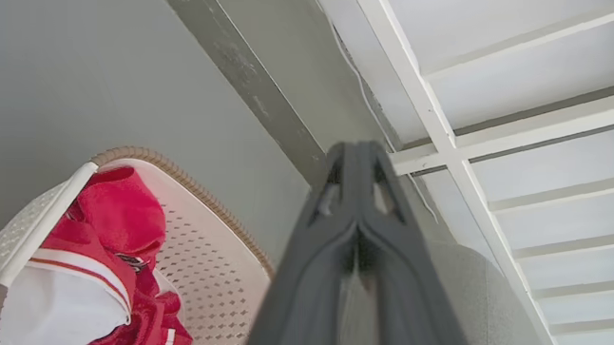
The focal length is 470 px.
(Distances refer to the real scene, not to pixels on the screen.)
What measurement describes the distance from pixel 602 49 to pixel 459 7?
32.6 cm

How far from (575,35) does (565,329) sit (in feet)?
2.679

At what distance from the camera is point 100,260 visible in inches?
16.25

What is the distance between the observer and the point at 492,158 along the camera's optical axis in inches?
45.91

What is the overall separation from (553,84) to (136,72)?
908 millimetres

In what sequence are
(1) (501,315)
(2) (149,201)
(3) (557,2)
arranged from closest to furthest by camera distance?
1. (2) (149,201)
2. (1) (501,315)
3. (3) (557,2)

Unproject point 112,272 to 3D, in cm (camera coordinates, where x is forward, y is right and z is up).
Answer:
(42.8, -17.0, -8.7)

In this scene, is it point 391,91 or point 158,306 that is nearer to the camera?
point 158,306

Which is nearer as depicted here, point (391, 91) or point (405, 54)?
point (405, 54)

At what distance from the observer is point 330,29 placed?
0.983 metres

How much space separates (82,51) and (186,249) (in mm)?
264

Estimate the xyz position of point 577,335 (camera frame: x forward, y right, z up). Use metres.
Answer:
(1.270, 0.749, -0.451)

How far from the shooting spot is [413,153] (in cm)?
98.7

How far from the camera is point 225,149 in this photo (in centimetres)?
73.0

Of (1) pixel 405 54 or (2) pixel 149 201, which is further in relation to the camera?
(1) pixel 405 54

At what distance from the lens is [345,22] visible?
3.303ft

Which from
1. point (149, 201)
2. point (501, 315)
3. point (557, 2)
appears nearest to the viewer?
point (149, 201)

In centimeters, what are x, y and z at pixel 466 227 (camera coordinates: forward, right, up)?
(131.7, 45.5, -15.6)

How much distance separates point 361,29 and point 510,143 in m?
0.403

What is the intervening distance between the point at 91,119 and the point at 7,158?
0.106 metres

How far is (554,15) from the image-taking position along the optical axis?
3.027 ft

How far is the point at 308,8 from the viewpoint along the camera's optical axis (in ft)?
3.015

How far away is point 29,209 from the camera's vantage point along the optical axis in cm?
38.4
